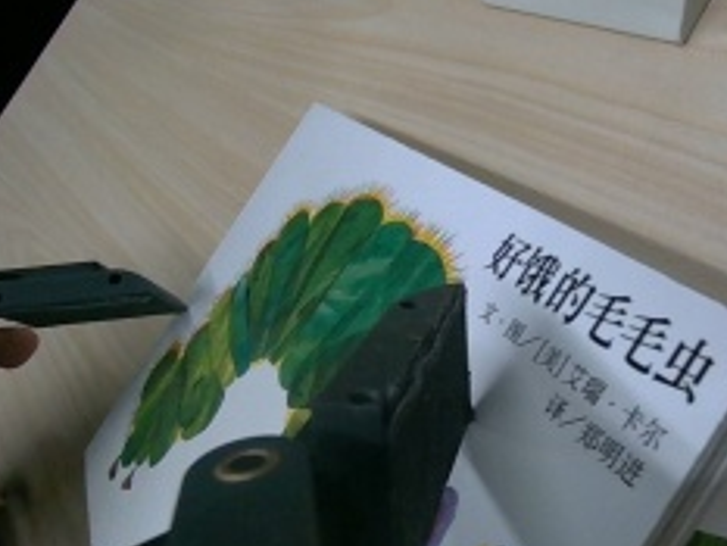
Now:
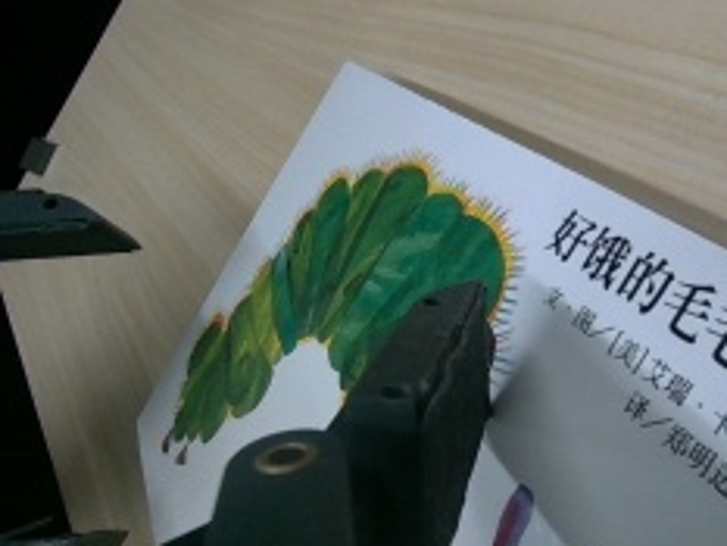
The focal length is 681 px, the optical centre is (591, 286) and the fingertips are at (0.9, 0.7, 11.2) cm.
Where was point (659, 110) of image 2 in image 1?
[611, 157]
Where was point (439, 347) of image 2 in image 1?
[412, 351]
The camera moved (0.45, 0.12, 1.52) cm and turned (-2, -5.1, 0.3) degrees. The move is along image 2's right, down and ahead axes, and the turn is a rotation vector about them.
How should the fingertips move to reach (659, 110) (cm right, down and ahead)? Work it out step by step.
Same point in image 1: (611, 157)
Lens distortion: small
Without the rotation = (611, 157) rotated by (2, 5.1, -0.3) degrees = (672, 131)
Disparity in y = 131 - 110 = 21 px
Pixels from centre = 131 - 286 = -155 px
Depth = (focal length * move down - pixels from centre * move ahead) / disparity = (681 * 0.12 - (-155) * 1.52) / 21 = (81.72 - (-235.6)) / 21 = 317.32 / 21 = 15.1 cm
Right of the camera = (x - centre x) * depth / focal length = (659 - 591) * 15.1 / 681 = 1.5 cm
Down from the camera = (y - centre y) * depth / focal length = (110 - 286) * 15.1 / 681 = -3.9 cm
From the fingertips = (right, down, depth) - fingertips = (1.5, -3.9, 15.1) - (0.9, 0.7, 11.2) = (0.6, -4.6, 3.9) cm
Would closing now pinch that exact spot? no
